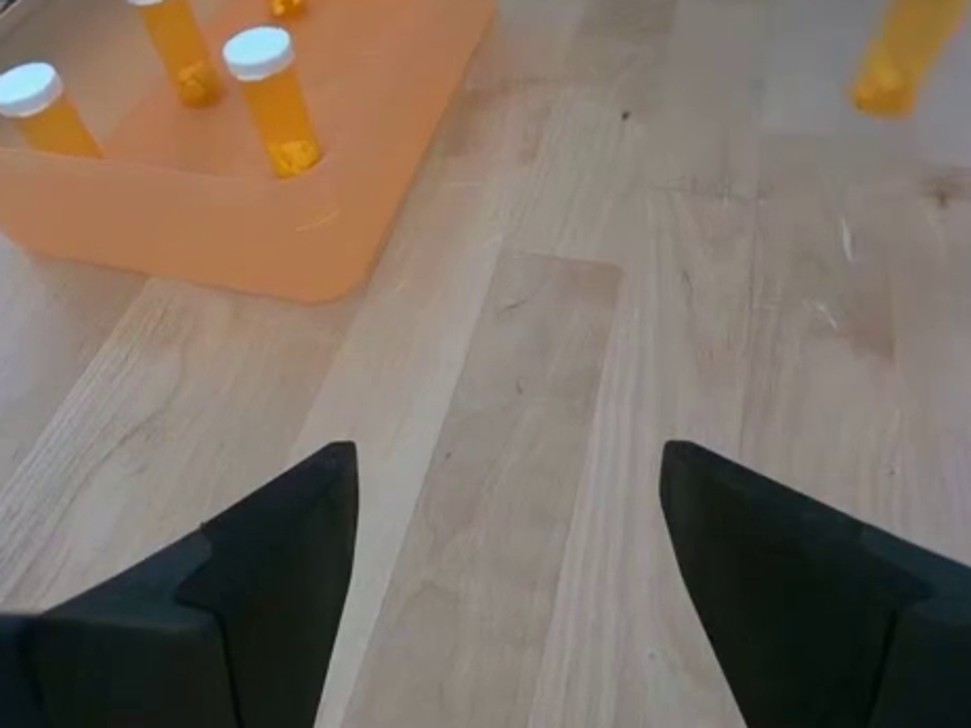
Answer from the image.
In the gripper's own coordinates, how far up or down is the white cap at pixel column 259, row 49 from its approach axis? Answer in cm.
up 7.7

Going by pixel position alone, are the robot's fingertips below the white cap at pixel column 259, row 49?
Yep

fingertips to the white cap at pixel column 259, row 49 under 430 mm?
Yep

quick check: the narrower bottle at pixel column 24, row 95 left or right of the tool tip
left

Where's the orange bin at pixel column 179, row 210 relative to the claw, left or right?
left

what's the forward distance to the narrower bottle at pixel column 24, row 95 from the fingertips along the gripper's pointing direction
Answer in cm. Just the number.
17.7

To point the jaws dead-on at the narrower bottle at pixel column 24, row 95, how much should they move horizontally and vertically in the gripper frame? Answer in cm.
left 17.4; up 6.2

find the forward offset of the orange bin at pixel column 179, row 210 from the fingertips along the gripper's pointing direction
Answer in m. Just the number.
0.134

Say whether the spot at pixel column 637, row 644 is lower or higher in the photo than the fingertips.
Lower

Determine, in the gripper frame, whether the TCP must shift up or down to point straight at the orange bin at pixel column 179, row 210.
up

